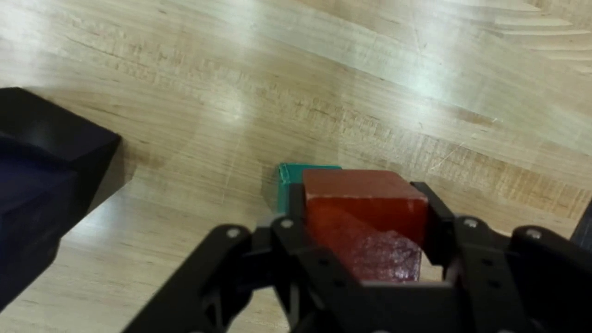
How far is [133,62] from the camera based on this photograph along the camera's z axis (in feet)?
0.714

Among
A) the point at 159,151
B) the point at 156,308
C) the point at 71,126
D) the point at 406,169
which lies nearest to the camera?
the point at 156,308

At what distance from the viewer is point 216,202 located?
249 millimetres

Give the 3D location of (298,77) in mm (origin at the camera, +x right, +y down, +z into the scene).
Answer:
(1, -61, 230)

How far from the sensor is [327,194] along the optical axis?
5.47 inches

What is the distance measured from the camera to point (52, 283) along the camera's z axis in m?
0.253

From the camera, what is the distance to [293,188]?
154 mm

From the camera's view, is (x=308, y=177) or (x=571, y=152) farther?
(x=571, y=152)

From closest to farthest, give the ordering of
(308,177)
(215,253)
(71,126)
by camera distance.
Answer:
(215,253) → (308,177) → (71,126)

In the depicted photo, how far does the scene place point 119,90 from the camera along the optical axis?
221 millimetres

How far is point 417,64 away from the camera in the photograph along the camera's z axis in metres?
0.236

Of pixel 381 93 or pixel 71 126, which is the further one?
pixel 381 93

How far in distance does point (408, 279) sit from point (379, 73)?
14.5 cm

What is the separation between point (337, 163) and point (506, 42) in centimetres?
14.4

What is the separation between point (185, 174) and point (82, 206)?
0.067 metres

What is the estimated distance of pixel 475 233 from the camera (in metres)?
0.118

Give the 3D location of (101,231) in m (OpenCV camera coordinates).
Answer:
(-0.141, 0.046, 0.246)

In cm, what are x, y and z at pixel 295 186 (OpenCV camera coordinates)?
(0.0, 0.9, 15.6)

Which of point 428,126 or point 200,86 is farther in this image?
point 428,126

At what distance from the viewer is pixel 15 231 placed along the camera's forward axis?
0.419 ft

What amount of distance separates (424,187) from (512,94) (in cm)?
14.7

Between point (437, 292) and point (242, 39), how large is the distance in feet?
0.618

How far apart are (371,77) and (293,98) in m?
0.056
